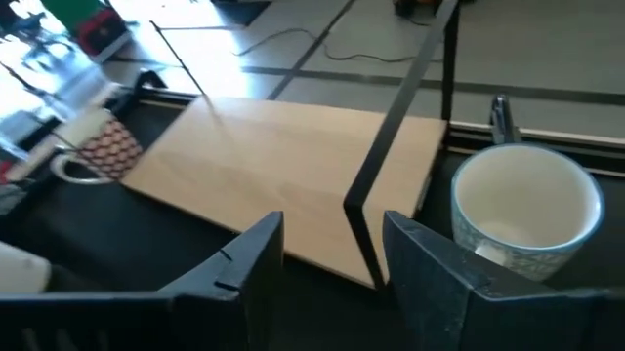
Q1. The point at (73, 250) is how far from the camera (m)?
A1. 0.474m

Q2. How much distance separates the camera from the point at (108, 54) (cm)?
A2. 335.9cm

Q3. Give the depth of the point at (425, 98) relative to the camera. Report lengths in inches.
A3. 61.1in

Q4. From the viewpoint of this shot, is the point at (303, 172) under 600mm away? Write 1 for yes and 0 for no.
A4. 1

